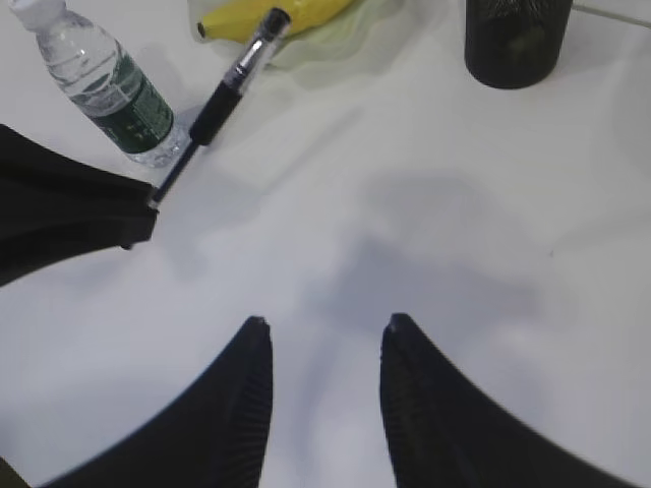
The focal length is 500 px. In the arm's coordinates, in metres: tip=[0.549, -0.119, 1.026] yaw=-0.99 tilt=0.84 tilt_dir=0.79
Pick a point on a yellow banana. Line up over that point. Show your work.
Yellow banana: at (236, 19)
Going straight down, the gripper lands at: (399, 391)
Error right in the image ≈ -0.127 m
Error up in the image ≈ 0.337 m
Image right, in the arm's axes = (cos(yaw), sin(yaw)) = (cos(-0.99), sin(-0.99)) = (0.549, -0.836)
Image up, in the arm's axes = (-sin(yaw), cos(yaw)) = (0.836, 0.549)
Move = error right · image right + error up · image up = -0.127 · (0.549, -0.836) + 0.337 · (0.836, 0.549) = (0.212, 0.291) m
New position = tip + move = (0.549, -0.119) + (0.212, 0.291) = (0.761, 0.172) m
Distance to move = √(0.212² + 0.291²) = 0.360 m
Lined up before the move (within 0.02 m)? 0.360 ≥ 0.02, so no
